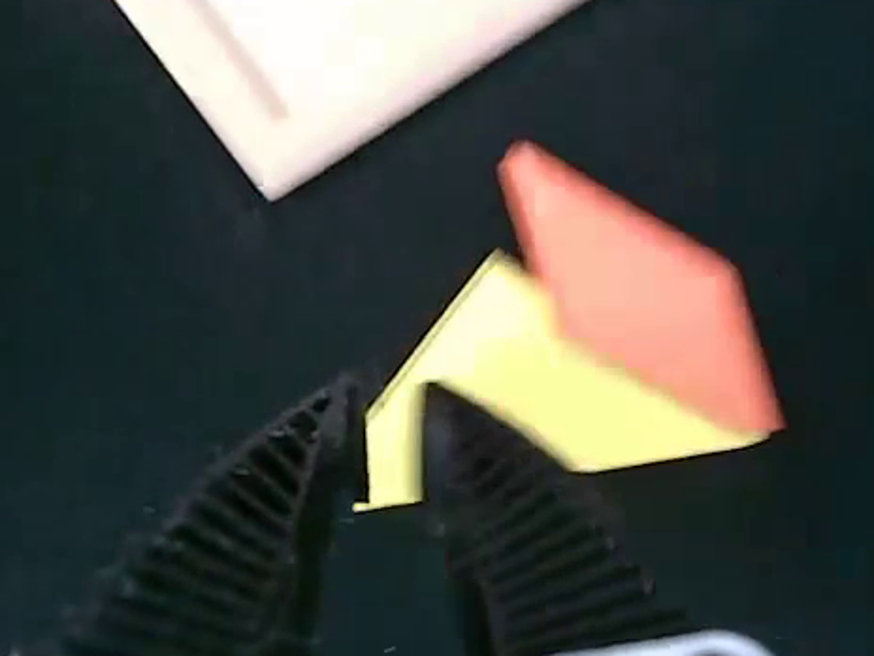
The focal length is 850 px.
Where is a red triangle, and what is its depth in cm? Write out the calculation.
Pixel: (652, 298)
Edges: (605, 356), (678, 231)
Size in the image = √((678 − 605)² + (356 − 231)²) = 145 px
True size ≈ 2.9 cm
Depth = focal length × true size ÷ size in the image = 850 × 2.9 ÷ 145 = 17.0 cm
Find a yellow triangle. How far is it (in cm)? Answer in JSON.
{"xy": [496, 349], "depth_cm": 17.3}
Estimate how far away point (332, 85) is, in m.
0.152
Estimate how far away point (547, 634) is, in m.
0.084
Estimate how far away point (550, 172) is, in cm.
16.1
